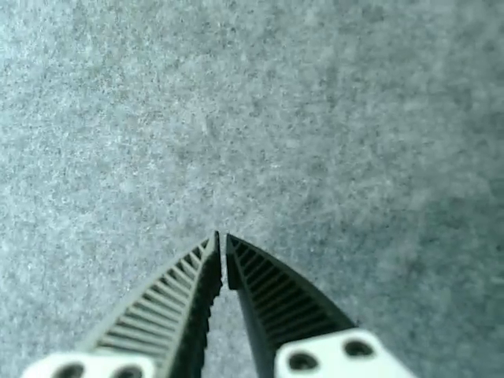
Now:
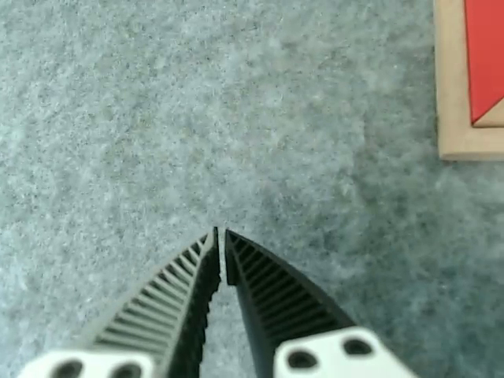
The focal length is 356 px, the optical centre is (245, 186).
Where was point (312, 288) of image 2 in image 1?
on the gripper
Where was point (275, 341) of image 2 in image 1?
on the gripper
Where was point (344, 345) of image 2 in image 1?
on the gripper
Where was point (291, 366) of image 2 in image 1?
on the gripper
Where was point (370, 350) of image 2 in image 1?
on the gripper
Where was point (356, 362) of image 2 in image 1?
on the gripper
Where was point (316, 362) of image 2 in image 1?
on the gripper
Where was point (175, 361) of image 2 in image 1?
on the gripper
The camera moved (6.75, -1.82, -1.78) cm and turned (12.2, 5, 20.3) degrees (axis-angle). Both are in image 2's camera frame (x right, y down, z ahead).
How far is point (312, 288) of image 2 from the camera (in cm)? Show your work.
In image 1: it moves with the camera, so can't triangulate
Depth by eye: about 9.6 cm
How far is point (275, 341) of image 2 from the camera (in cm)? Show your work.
In image 1: it moves with the camera, so can't triangulate
Depth by eye: about 8.1 cm
